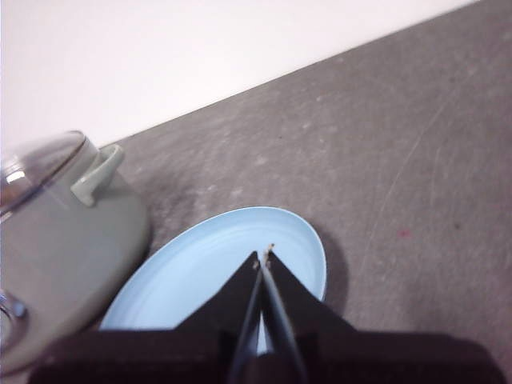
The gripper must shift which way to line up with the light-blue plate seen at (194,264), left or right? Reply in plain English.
I'd say left.
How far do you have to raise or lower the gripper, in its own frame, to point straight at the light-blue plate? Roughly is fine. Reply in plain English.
13 cm down in the wrist view.
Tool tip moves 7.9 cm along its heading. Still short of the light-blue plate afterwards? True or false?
true
